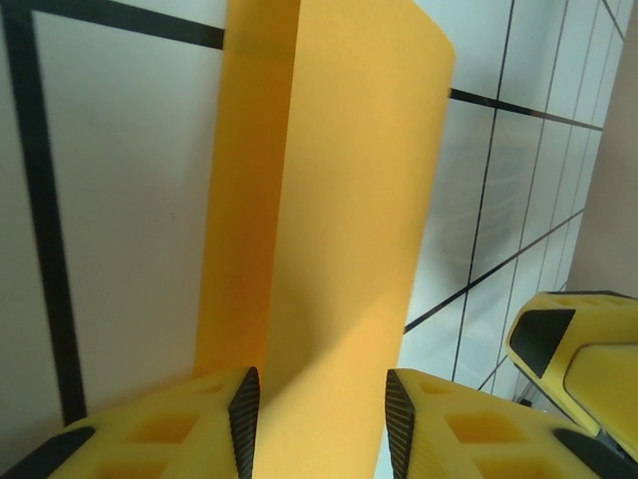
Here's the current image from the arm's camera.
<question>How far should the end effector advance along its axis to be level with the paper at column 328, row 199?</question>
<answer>approximately 2.9 cm</answer>
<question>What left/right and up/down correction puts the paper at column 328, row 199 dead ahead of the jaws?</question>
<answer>right by 0.1 cm, then up by 3.6 cm</answer>
